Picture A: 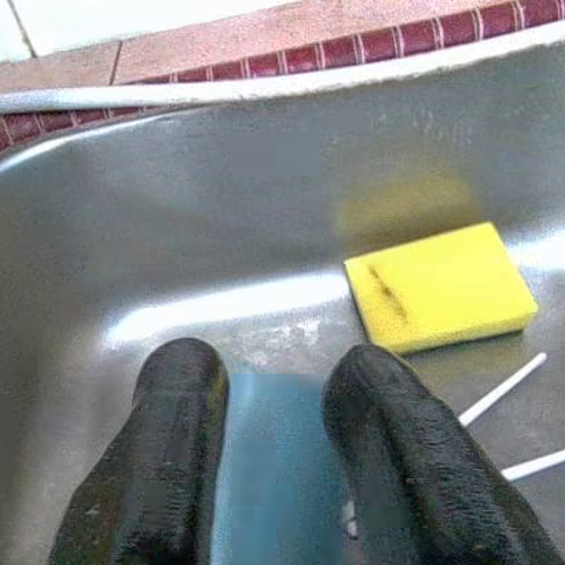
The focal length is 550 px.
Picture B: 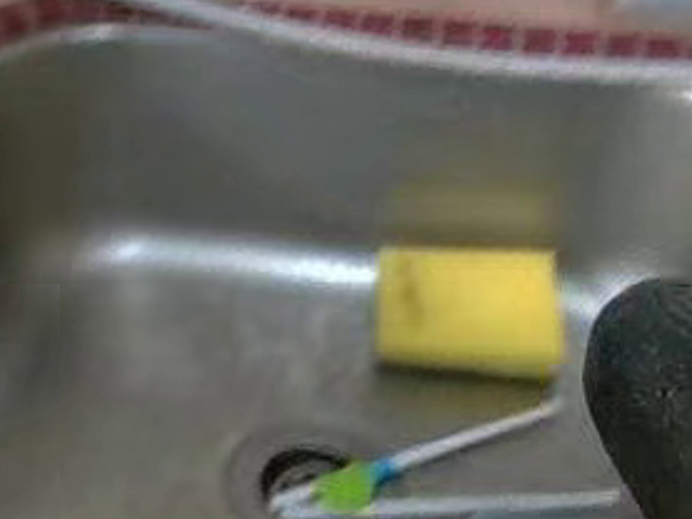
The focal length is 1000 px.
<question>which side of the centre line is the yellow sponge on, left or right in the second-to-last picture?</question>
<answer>Right</answer>
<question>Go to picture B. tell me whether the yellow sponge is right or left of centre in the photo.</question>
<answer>Right</answer>
